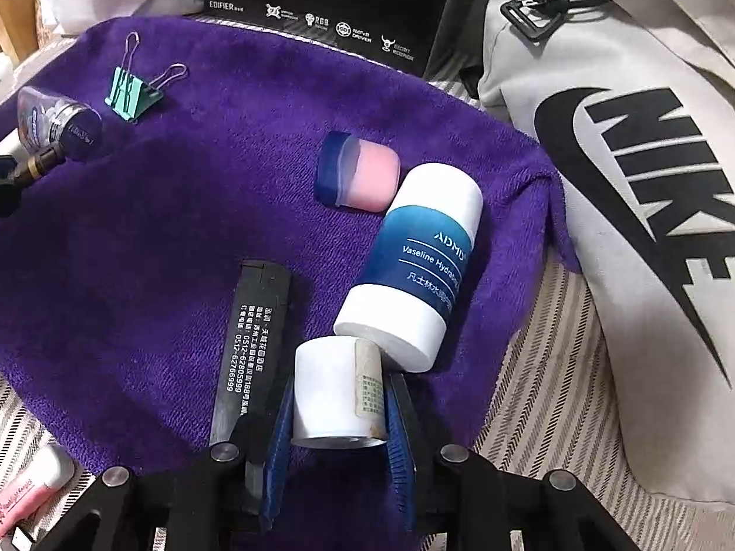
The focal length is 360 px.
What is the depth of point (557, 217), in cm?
14.6
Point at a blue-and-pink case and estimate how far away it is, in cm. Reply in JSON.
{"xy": [359, 172], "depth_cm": 14.7}
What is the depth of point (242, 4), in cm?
21.9
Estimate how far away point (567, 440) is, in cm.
13.0
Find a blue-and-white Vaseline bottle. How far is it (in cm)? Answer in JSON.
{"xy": [413, 267], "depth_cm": 11.2}
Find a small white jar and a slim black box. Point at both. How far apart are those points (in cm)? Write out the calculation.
Small white jar: at (332, 391), depth ≈ 10.0 cm
Slim black box: at (254, 340), depth ≈ 12.2 cm
Gap across the image ≈ 3.0 cm
Depth gap = 12.2 − 10.0 = 2.2 cm
Straight-line distance = √(gap across the image² + depth gap²) = √(3.0² + 2.2²) = 3.7 cm
